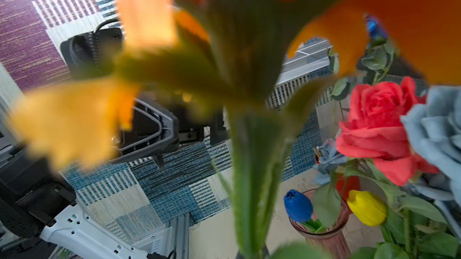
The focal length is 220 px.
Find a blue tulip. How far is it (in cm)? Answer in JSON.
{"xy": [298, 204], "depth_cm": 27.8}
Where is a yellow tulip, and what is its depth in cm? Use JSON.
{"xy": [366, 205], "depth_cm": 25.3}
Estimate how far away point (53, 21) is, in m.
0.554
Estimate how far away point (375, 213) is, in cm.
25.3
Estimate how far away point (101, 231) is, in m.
0.442
